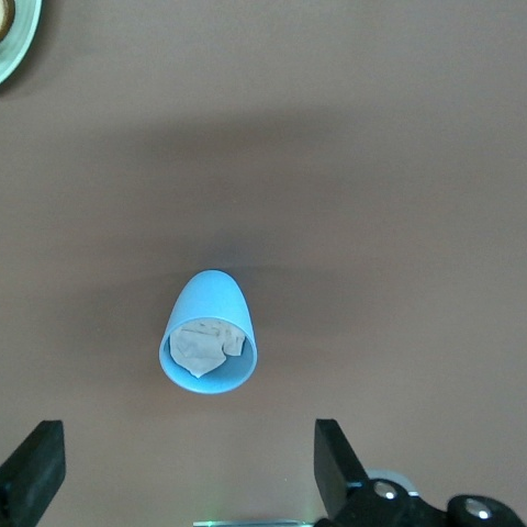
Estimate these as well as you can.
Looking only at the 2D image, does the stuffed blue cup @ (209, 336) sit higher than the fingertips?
yes
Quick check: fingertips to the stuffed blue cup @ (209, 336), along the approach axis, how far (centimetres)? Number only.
20.1
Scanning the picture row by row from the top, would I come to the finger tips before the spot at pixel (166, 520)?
yes
